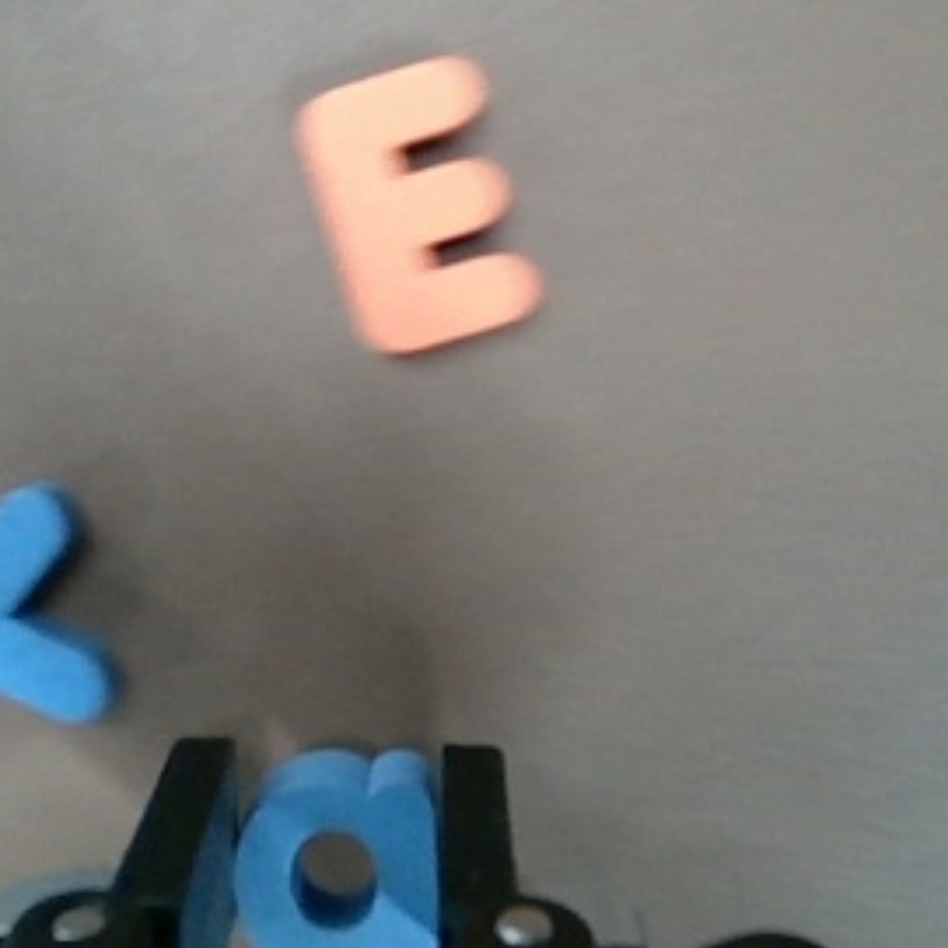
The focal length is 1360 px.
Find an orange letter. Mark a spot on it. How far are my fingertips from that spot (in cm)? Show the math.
Where the fingertips would meet: pixel (335, 863), depth ≈ 16.4 cm
Orange letter: pixel (383, 211), depth ≈ 15.7 cm
Forward = object depth - fingertip depth = 15.7 - 16.4 = -0.7 cm
Right of the fingertips ≈ 0.6 cm
Down from the fingertips ≈ -7.8 cm
Total distance = sqrt(forward^2 + right^2 + down^2) = sqrt((-0.7)^2 + 0.6^2 + (-7.8)^2) = 7.9 cm
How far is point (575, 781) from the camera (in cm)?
17.1
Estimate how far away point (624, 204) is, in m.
0.164
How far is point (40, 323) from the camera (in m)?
0.166
